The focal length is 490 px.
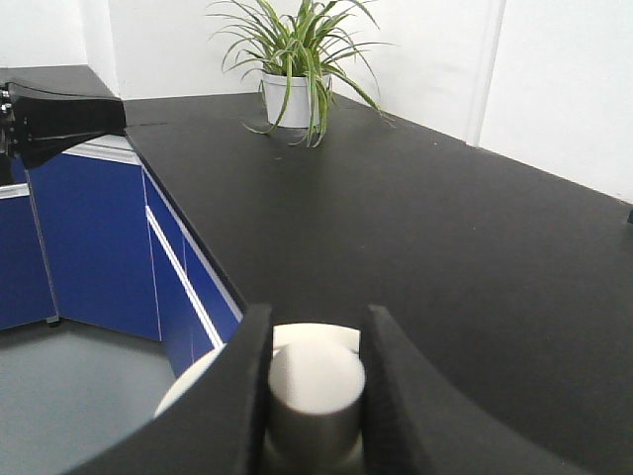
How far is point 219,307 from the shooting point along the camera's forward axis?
2.629 feet

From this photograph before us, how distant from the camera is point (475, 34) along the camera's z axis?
1145 mm

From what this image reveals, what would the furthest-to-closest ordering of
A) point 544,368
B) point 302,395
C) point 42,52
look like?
1. point 42,52
2. point 544,368
3. point 302,395

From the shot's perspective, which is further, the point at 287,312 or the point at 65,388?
the point at 65,388

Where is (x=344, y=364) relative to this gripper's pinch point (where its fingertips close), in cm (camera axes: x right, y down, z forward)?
(0.6, 0.3, -0.7)

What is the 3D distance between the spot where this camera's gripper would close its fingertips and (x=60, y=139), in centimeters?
31.6

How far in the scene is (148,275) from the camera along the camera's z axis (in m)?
1.405

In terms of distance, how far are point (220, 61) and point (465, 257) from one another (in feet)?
3.659

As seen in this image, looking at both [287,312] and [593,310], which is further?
[593,310]

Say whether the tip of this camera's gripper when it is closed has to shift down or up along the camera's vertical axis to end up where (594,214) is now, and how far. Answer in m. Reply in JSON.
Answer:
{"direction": "up", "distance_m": 0.042}

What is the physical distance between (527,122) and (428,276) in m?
0.595

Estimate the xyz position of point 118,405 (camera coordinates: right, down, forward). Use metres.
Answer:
(-0.539, 0.499, 1.338)

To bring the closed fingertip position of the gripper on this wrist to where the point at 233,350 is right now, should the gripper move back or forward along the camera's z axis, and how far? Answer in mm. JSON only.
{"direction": "back", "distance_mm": 27}

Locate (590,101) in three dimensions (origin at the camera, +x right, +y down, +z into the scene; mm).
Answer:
(521, -228, 945)

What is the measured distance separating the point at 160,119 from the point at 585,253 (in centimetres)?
101.9

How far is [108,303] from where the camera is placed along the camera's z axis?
1.501m

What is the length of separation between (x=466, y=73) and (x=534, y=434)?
3.106 feet

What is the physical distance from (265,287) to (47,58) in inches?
67.65

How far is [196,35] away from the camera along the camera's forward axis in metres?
1.461

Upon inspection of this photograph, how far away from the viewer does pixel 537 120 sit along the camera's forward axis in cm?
105.0

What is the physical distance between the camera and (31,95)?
342mm

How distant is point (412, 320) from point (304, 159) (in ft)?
1.807

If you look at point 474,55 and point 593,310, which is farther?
point 474,55

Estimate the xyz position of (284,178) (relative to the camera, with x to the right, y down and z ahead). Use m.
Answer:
(-0.063, -0.081, 0.937)

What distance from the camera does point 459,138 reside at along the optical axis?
4.090 ft

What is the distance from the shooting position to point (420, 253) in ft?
2.312

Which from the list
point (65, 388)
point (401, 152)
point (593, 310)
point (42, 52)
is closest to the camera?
point (593, 310)
